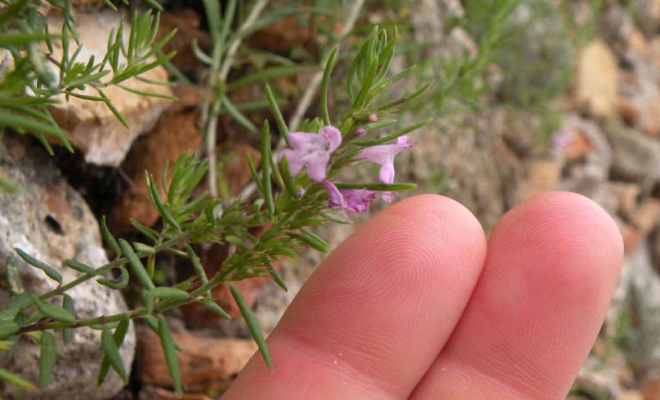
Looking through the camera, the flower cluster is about 4.8 inches away.
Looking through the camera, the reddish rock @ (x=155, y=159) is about 7.2 inches away.
